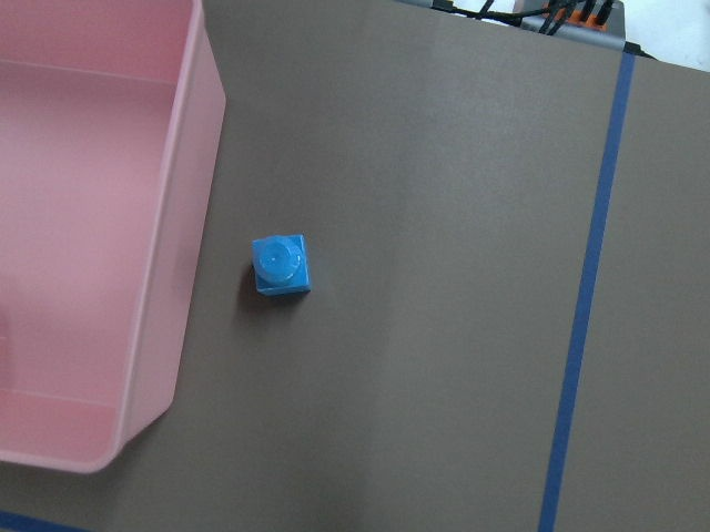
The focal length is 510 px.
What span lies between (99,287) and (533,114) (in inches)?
12.64

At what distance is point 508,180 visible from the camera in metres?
0.36

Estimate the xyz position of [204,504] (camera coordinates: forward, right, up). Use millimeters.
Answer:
(323, -96, -152)

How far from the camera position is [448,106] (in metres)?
0.36

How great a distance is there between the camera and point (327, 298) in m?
0.34

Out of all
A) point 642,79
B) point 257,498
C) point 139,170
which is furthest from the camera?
point 642,79

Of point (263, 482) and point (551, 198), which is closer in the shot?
point (263, 482)

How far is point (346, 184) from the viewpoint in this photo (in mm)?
355

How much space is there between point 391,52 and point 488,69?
7.1cm

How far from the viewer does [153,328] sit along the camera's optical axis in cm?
26.8

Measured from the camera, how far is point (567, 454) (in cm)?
33.4

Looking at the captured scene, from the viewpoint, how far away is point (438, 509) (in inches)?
12.88

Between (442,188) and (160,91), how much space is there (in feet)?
0.68

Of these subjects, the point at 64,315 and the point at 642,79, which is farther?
the point at 642,79

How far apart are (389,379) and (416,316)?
1.78 inches

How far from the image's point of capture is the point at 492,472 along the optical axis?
1.087 ft

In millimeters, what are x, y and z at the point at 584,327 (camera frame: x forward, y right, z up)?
(346, 154, -43)

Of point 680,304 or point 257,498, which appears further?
point 680,304

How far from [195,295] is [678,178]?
1.133 ft

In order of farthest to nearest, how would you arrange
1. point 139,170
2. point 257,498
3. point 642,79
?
point 642,79
point 139,170
point 257,498

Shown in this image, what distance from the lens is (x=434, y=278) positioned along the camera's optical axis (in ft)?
1.14

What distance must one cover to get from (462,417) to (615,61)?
0.913 ft

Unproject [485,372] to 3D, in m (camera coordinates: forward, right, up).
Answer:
(0.340, 0.085, -0.072)
